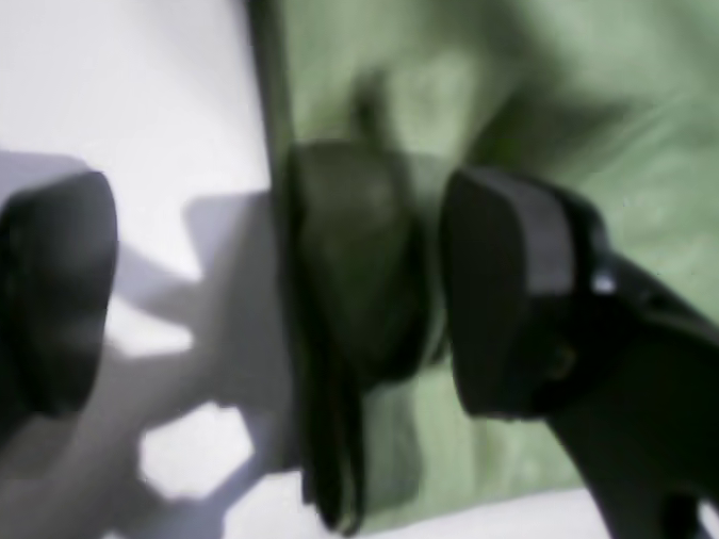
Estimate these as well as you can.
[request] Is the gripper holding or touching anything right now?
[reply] It seems to be pinching or pressing on a bunched-up part of a green cloth.
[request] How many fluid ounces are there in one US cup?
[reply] There are 8 US fluid ounces in one US cup.
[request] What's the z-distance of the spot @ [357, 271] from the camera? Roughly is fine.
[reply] 125 mm
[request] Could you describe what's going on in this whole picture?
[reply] A close, blurry view shows two dark gripper fingers over a piece of green fabric on a white surface. The fabric is bunched up near the fingers, and dark shadows fall across the surface on the left.
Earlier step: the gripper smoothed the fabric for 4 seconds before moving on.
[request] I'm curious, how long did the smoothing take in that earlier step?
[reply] 4 seconds
